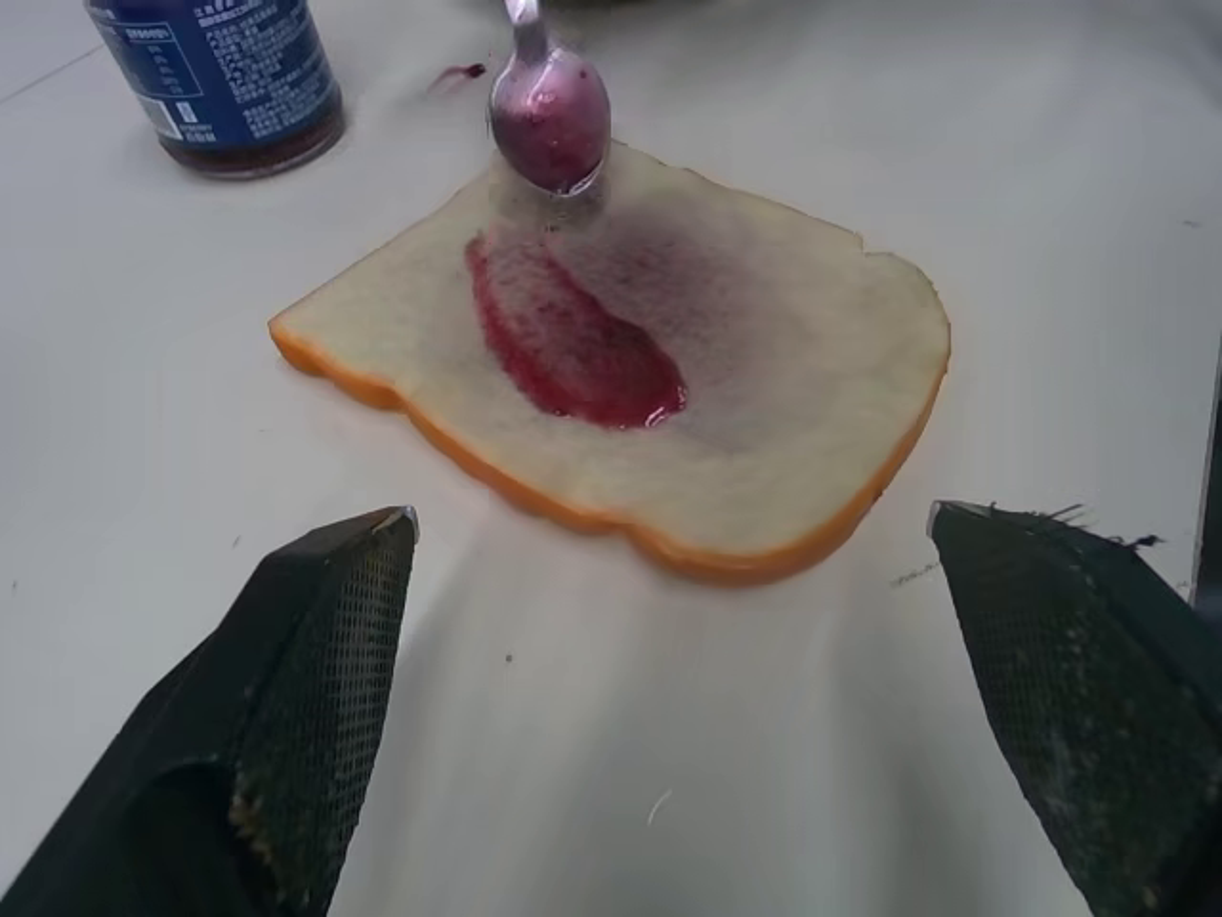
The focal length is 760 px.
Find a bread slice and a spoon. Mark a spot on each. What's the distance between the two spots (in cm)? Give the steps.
Bread slice: pixel (766, 381), depth ~ 15.3 cm
Spoon: pixel (548, 106), depth ~ 17.2 cm
Offset in the image plane ~ 8.0 cm
Depth offset = 17.2 - 15.3 = 1.9 cm
Total distance = sqrt(offset in the image plane**2 + depth offset**2) = sqrt(8.0**2 + 1.9**2) = 8.2 cm
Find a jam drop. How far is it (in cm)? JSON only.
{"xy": [587, 363], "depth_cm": 15.9}
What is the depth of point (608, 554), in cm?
14.5
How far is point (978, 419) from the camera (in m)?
0.158
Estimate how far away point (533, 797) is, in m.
0.119
